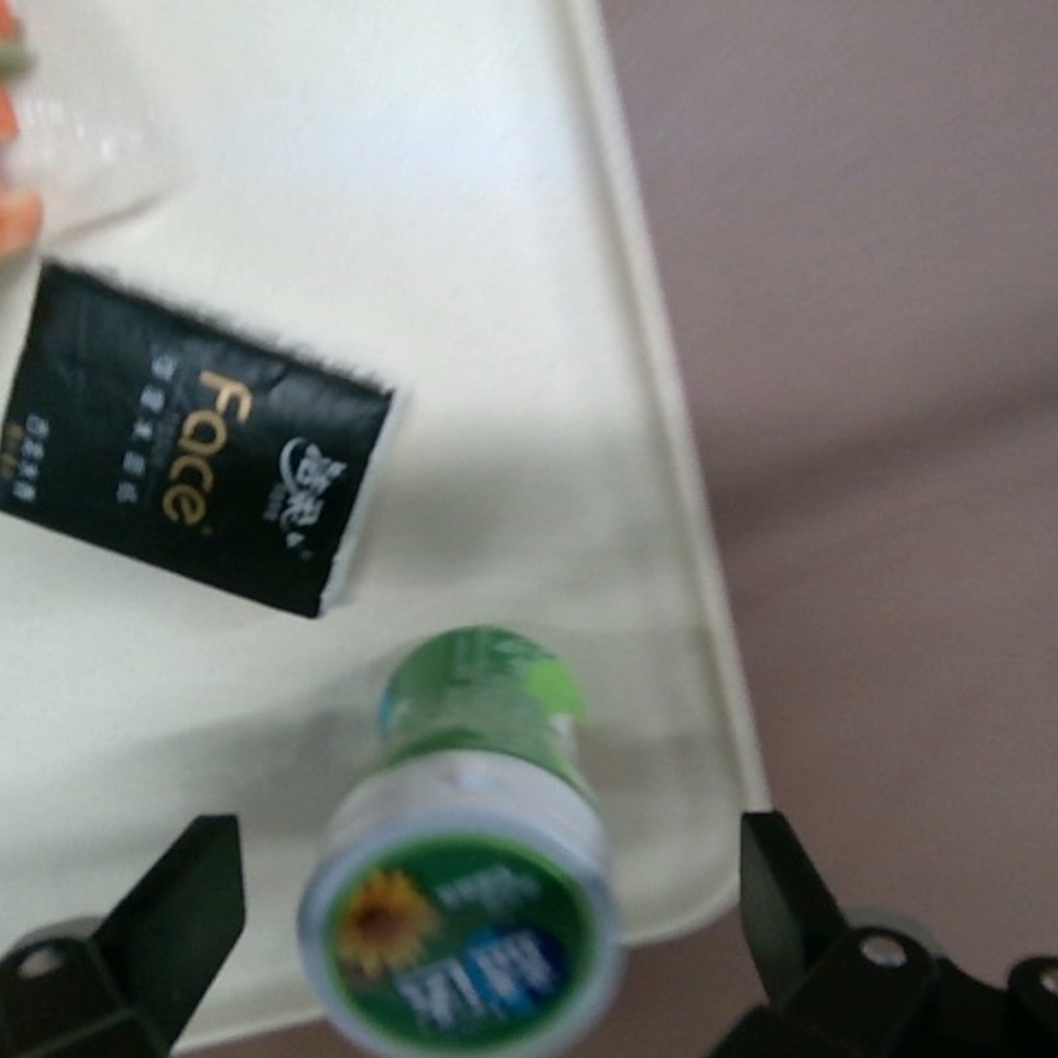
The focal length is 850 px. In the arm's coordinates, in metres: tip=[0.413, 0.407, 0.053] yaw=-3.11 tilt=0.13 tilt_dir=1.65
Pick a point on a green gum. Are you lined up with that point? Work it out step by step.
Green gum: at (466, 884)
Spot straight below the gripper: (498, 822)
Error right in the image ≈ -0.004 m
Error up in the image ≈ 0.001 m
Image right, in the arm's axes = (cos(yaw), sin(yaw)) = (cos(-3.11), sin(-3.11)) = (-1.000, -0.032)
Image up, in the arm's axes = (-sin(yaw), cos(yaw)) = (0.032, -1.000)
Move = error right × image right + error up × image up = -0.004 × (-1.000, -0.032) + 0.001 × (0.032, -1.000) = (0.004, -0.001) m
Goal = tip + move = (0.413, 0.407) + (0.004, -0.001) = (0.417, 0.406) m
Length of the move = √(0.004² + (-0.001)²) = 0.004 m
Lined up (within 0.02 m)? 0.004 < 0.02, so yes
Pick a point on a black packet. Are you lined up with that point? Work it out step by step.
Black packet: at (192, 468)
Spot straight below the gripper: (498, 822)
Error right in the image ≈ -0.060 m
Error up in the image ≈ 0.061 m
Image right, in the arm's axes = (cos(yaw), sin(yaw)) = (cos(-3.11), sin(-3.11)) = (-1.000, -0.032)
Image up, in the arm's axes = (-sin(yaw), cos(yaw)) = (0.032, -1.000)
Move = error right × image right + error up × image up = -0.060 × (-1.000, -0.032) + 0.061 × (0.032, -1.000) = (0.062, -0.059) m
Goal = tip + move = (0.413, 0.407) + (0.062, -0.059) = (0.475, 0.348) m
Length of the move = √(0.062² + (-0.059)²) = 0.086 m
Lined up (within 0.02 m)? 0.086 ≥ 0.02, so no
